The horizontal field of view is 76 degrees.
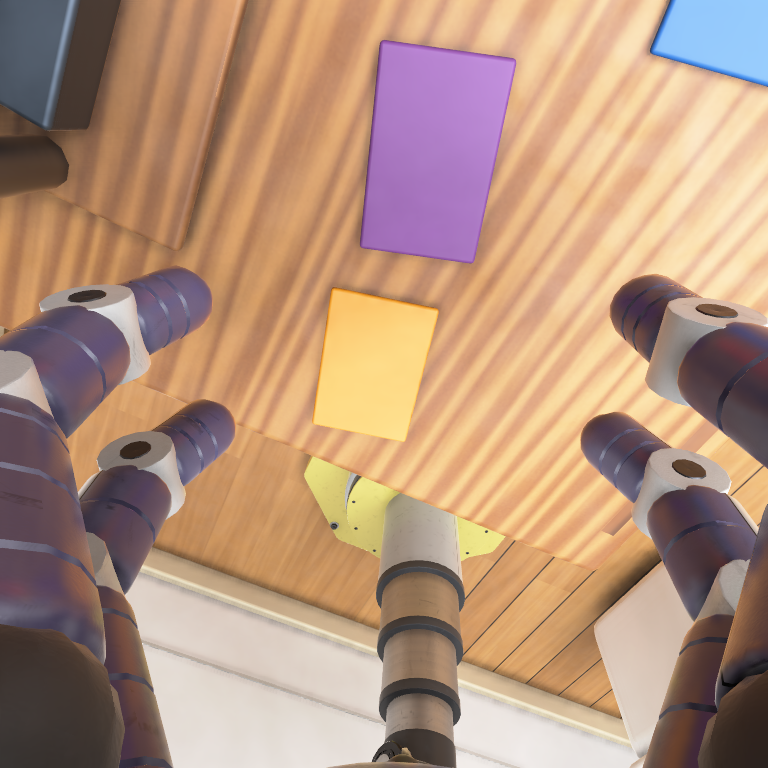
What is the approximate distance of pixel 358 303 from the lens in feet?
0.881

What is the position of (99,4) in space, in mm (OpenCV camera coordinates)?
(-111, -148, 193)

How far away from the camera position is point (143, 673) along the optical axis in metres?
0.118

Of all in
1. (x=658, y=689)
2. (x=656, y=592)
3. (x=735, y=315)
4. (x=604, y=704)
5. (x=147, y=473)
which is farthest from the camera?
(x=604, y=704)

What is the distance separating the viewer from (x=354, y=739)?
52.26 inches

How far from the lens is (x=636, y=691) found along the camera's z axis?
120.2 cm

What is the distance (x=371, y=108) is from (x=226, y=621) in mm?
1524

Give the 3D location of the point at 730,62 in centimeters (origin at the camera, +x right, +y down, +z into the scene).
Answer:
(14.6, -13.5, 20.7)

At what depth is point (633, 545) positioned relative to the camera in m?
1.367

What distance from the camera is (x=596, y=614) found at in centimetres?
150.8

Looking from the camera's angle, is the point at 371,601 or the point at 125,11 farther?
the point at 371,601

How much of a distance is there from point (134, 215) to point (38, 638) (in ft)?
0.777

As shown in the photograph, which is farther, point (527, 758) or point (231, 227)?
point (527, 758)

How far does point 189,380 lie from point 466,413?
0.171 metres

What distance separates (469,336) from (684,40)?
157 millimetres

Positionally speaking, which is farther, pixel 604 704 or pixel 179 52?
pixel 604 704

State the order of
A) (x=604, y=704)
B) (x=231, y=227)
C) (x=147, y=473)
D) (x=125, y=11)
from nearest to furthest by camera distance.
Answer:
(x=147, y=473), (x=125, y=11), (x=231, y=227), (x=604, y=704)

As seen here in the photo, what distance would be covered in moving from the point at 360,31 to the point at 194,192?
0.105 m

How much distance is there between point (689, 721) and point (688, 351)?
0.089 metres

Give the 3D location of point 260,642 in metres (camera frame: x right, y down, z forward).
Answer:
(-0.357, 0.747, 1.427)

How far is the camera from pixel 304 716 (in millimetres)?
1319

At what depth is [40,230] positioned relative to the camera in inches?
10.46

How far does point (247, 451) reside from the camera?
1306mm
